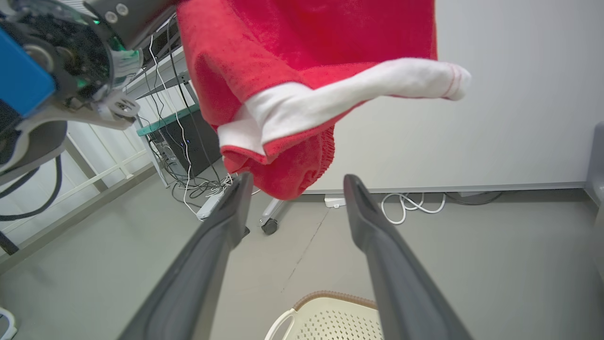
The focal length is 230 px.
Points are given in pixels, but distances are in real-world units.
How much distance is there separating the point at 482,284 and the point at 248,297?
62.8 cm

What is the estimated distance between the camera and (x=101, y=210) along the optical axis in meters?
2.130

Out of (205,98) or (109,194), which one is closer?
(205,98)

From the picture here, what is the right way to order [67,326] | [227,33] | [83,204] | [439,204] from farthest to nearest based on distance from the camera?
[83,204] > [67,326] > [439,204] > [227,33]

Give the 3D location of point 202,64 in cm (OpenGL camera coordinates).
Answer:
(-4.5, 4.9, -10.7)

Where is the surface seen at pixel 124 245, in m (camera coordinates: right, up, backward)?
(-1.050, -0.462, -1.362)

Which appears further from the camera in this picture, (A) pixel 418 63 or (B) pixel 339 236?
(B) pixel 339 236

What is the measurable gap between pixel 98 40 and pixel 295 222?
35.26 inches

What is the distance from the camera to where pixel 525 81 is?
486 mm

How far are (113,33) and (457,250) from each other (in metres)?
0.761

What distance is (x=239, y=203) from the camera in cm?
8.6

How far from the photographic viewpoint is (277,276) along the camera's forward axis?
74.5 centimetres

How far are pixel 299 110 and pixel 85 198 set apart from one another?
2.795m

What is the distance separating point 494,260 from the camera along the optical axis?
1.775 ft

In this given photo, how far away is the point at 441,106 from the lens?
59.0 centimetres

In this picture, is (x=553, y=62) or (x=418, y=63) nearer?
(x=418, y=63)

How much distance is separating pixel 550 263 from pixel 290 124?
730 mm

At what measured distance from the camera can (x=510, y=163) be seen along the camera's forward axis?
58.7cm

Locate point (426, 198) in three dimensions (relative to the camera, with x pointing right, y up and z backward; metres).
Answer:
(0.442, -0.102, -0.795)

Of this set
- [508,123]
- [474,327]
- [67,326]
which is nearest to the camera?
[474,327]

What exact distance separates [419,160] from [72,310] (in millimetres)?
1589

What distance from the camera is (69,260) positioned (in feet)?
4.835

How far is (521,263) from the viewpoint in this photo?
510 mm
